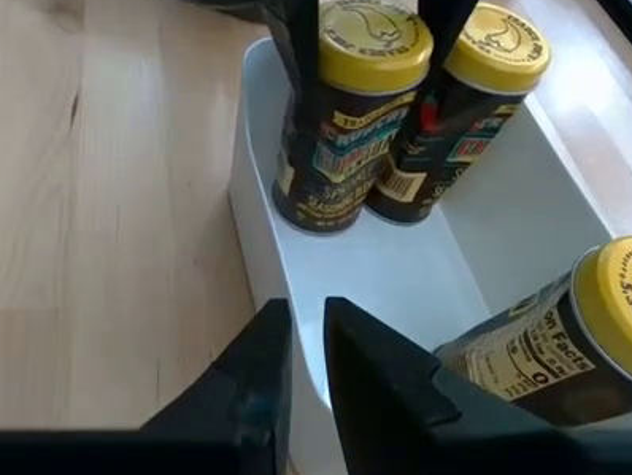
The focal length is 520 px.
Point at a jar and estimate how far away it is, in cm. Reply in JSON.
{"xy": [375, 40], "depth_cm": 19.7}
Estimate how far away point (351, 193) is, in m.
0.256
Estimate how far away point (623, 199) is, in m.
0.353
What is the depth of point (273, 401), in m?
0.065
